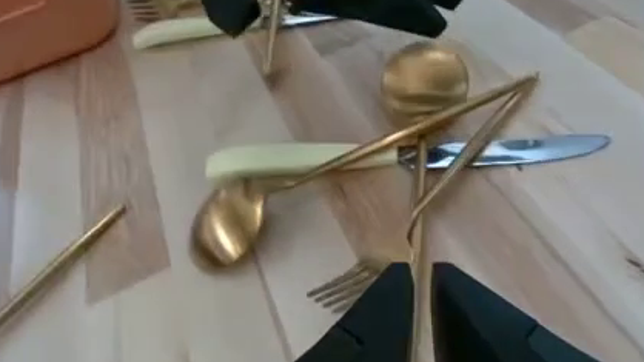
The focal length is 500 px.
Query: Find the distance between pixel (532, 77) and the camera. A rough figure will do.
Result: 28 cm.
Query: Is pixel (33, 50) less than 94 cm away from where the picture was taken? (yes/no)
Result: Yes.
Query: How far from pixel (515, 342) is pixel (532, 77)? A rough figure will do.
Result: 25 cm.
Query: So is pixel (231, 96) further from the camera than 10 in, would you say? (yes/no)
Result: Yes.
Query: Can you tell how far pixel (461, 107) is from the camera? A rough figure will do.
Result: 27 cm.
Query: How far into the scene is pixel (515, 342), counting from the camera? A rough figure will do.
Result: 7 cm.
